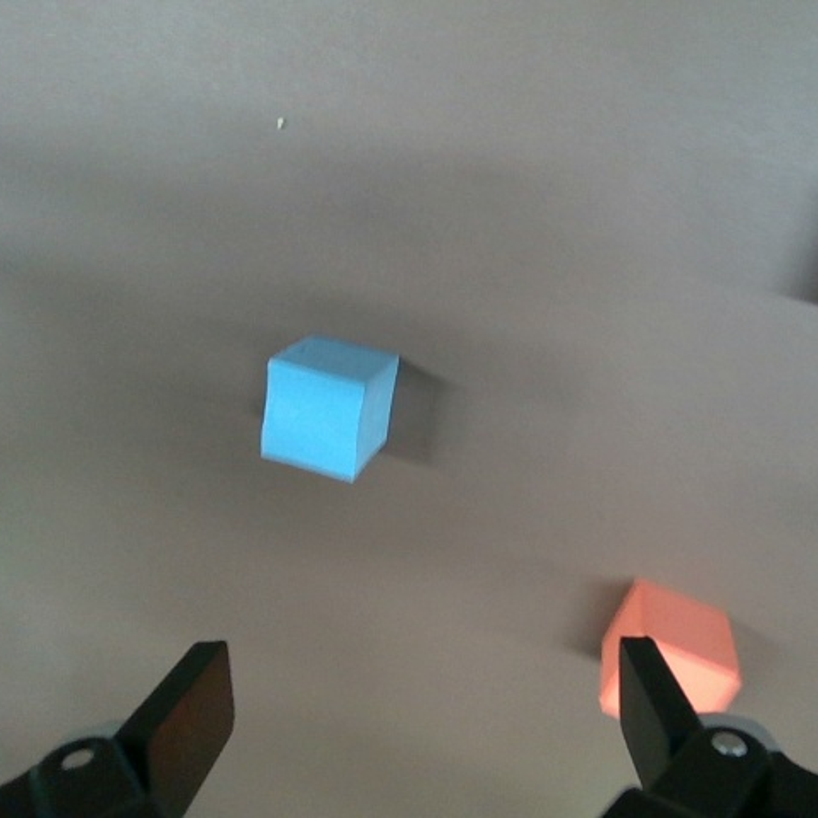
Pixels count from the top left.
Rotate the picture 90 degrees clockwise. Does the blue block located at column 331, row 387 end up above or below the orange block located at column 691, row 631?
above

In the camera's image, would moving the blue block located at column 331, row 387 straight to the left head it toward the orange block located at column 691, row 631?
no

